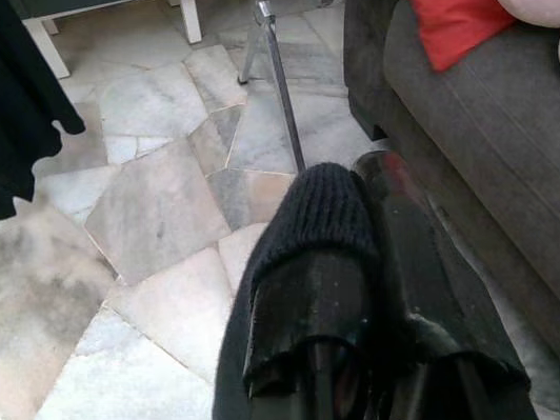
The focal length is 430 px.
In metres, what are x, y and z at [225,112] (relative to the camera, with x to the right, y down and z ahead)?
(-0.135, -0.244, 1.069)

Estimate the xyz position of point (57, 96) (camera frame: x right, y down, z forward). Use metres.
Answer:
(-0.428, -0.219, 0.828)

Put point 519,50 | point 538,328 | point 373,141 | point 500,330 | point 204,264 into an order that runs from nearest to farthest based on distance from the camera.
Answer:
point 500,330 < point 519,50 < point 538,328 < point 204,264 < point 373,141

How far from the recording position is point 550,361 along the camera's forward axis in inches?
27.96

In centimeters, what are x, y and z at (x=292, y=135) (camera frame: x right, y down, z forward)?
(2.5, -15.0, 85.7)

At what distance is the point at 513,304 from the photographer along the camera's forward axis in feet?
2.503

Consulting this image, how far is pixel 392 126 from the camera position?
83.9cm

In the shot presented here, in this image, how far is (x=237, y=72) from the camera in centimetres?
115.2

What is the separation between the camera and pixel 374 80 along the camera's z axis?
2.728 feet

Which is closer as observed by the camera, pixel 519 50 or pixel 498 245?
pixel 519 50

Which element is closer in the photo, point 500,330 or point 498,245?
point 500,330

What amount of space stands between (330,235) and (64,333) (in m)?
0.835

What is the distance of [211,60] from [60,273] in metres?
0.681

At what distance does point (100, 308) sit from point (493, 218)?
2.281ft

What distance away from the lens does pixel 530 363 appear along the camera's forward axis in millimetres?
709

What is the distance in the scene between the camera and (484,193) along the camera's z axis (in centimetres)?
62.3

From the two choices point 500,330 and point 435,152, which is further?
point 435,152

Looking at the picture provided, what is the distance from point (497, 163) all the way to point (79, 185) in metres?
0.831

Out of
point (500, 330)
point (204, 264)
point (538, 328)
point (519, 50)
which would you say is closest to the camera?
point (500, 330)

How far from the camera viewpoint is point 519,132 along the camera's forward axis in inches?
20.71

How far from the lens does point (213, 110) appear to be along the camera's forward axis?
1075 mm

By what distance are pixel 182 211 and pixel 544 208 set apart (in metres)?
0.660

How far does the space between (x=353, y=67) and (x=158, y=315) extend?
0.632 m
